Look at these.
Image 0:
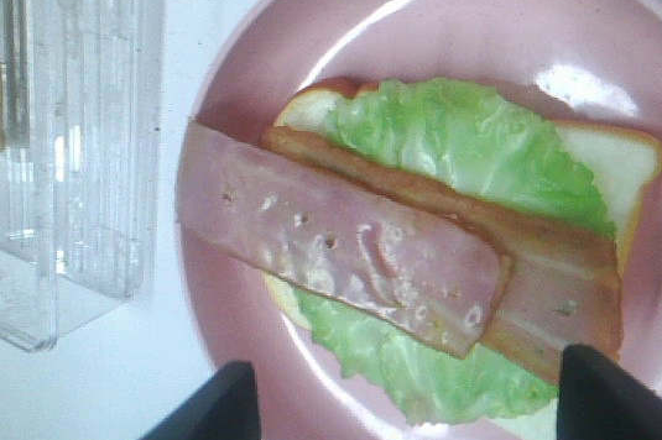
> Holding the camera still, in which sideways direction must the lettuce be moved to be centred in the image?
left
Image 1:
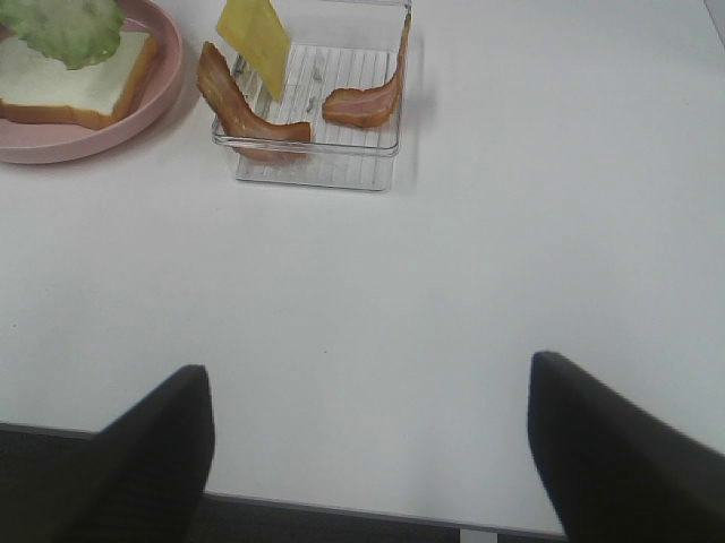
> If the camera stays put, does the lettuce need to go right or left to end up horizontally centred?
right
